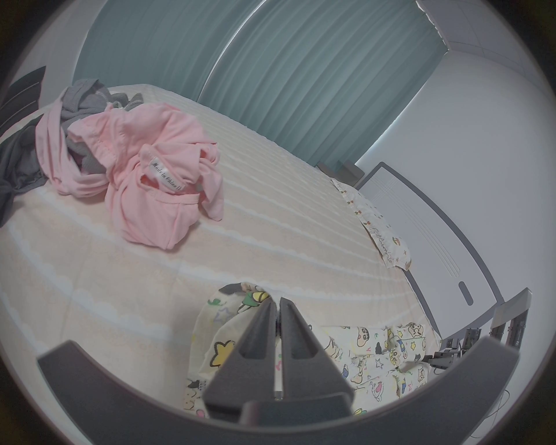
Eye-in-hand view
> I'd like the distance from the camera to pixel (322, 229). (in cm) Just the number.
44.3
> I'm checking: pixel (367, 151) further than 80 cm from the camera?
yes
> Distance of pixel (257, 157) from the lens in cm? Just the number.
56.9
> What distance separates pixel (290, 211) from the camera in cm? Just the number.
40.4
> Along the viewing direction, how far away is pixel (375, 129) in cm? Just the number.
125.3
> dist pixel (257, 157) to pixel (169, 245) in cm? Just the number.
51.1
> In this picture, how far from the camera is pixel (169, 245) in cm? Just the number.
14.6
> From the camera, how far is pixel (141, 264) in cm? Just the number.
12.7
